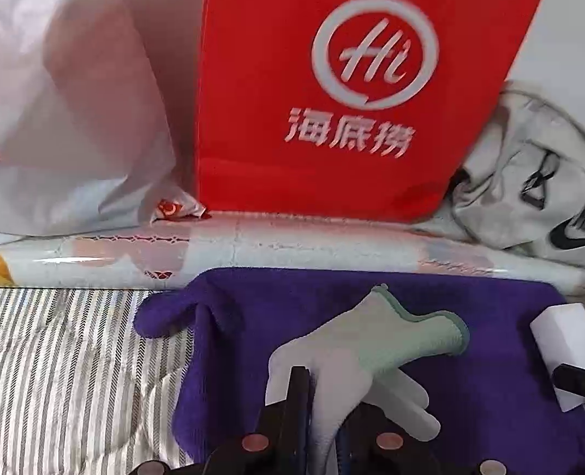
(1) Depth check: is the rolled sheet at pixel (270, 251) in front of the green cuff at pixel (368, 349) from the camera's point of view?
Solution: No.
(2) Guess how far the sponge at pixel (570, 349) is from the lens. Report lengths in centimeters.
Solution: 17.5
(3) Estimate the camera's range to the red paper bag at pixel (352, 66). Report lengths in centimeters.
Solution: 20.0
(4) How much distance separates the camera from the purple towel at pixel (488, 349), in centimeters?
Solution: 23.0
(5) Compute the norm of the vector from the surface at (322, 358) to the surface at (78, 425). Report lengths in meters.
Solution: 0.158
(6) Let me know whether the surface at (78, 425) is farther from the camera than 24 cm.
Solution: No.
